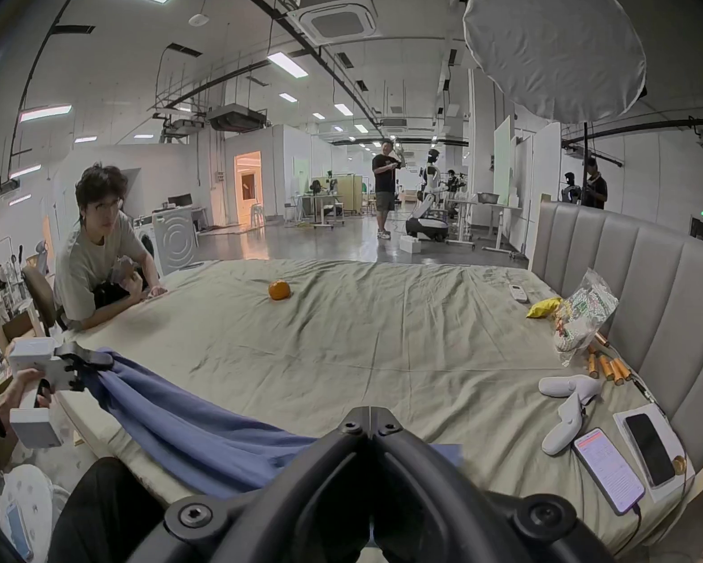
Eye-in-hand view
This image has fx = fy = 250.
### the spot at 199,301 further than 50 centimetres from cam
yep

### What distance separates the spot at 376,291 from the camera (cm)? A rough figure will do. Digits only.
87

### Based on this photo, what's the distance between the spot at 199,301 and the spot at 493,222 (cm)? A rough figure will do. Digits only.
526

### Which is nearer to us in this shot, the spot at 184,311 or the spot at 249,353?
spot at 249,353

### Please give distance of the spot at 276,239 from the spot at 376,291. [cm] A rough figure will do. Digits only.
453

